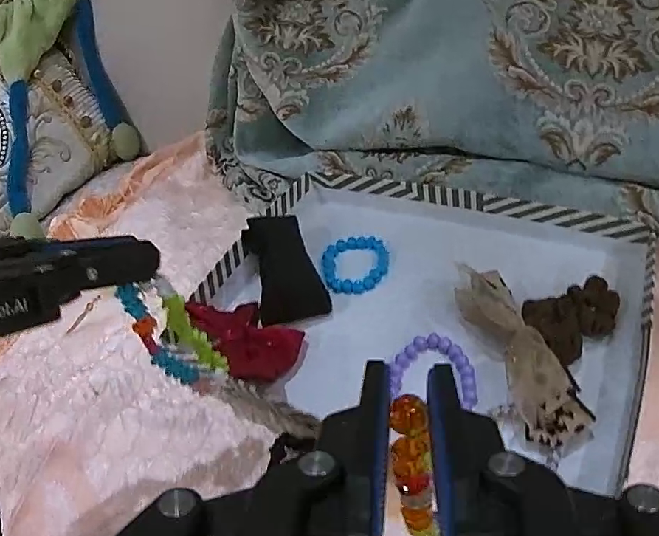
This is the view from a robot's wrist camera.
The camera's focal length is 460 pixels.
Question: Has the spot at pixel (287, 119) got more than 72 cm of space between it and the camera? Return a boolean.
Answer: false

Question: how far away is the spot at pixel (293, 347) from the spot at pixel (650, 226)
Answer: 29.5 cm

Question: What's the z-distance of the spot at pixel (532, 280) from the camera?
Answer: 31.8 cm

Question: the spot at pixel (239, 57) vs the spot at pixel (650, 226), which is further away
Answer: the spot at pixel (239, 57)

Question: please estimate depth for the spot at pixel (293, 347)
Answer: 32.1 cm

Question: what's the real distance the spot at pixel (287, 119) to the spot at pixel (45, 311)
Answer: 40.4 cm

